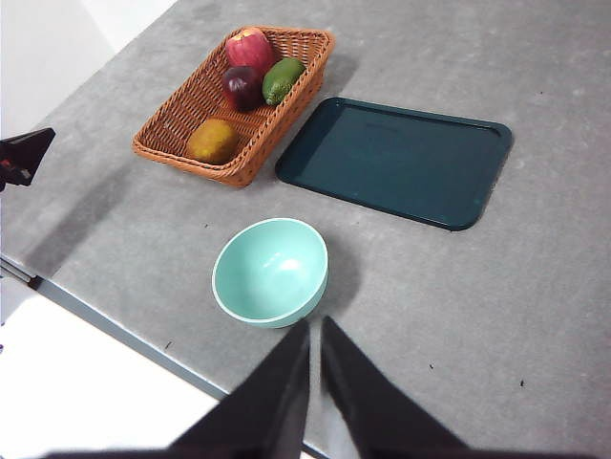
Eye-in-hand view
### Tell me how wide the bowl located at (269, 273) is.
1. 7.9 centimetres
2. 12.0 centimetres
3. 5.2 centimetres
2

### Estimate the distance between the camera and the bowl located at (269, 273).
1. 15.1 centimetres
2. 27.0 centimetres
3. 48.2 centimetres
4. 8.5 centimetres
3

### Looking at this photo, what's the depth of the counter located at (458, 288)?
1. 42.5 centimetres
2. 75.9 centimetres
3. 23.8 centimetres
1

